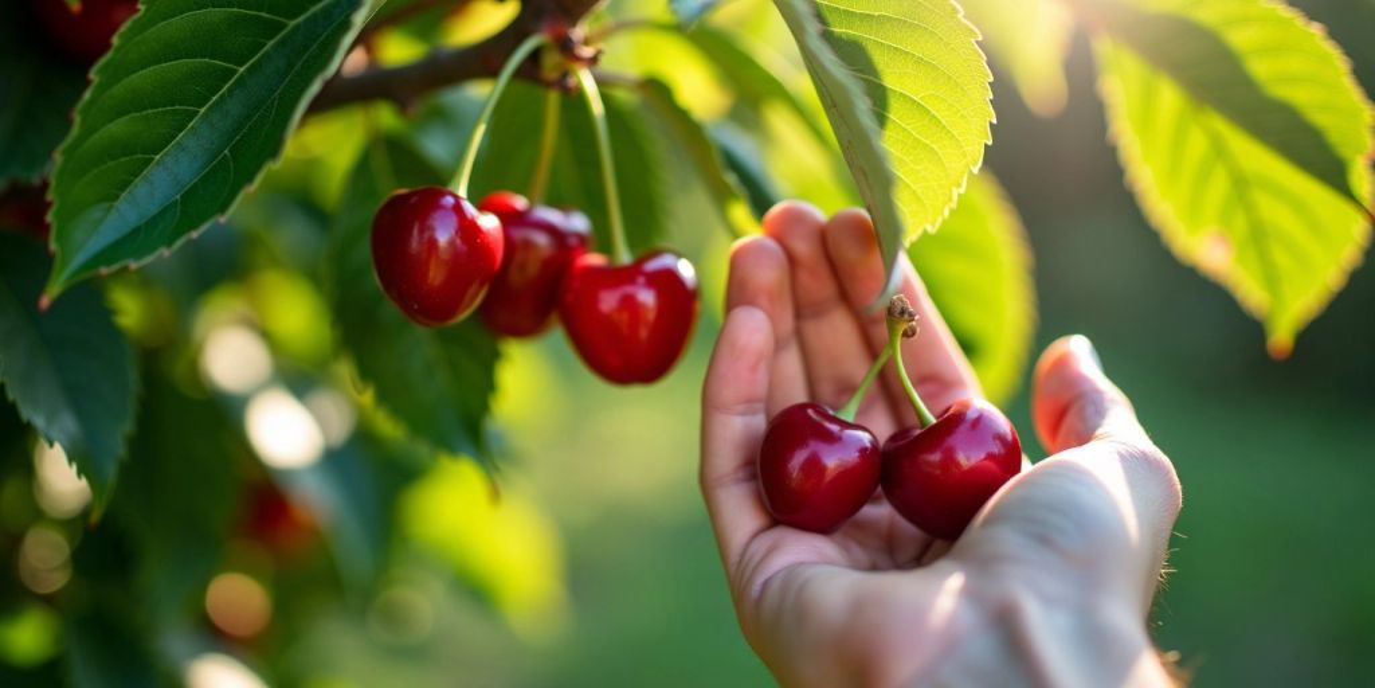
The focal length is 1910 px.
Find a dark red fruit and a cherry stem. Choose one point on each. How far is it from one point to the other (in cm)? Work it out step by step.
Dark red fruit: at (531, 264), depth ≈ 33.2 cm
Cherry stem: at (606, 167), depth ≈ 34.2 cm
Gap in the image plane ≈ 2.2 cm
Depth gap = 34.2 - 33.2 = 1.0 cm
Straight-line distance = sqrt(gap in the image plane^2 + depth gap^2) = sqrt(2.2^2 + 1.0^2) = 2.4 cm
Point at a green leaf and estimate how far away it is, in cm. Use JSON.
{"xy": [390, 339], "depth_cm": 36.1}
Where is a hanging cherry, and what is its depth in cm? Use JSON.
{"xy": [627, 290], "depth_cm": 33.1}
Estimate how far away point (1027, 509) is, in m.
0.31
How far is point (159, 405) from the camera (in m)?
0.41
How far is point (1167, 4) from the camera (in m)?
0.36
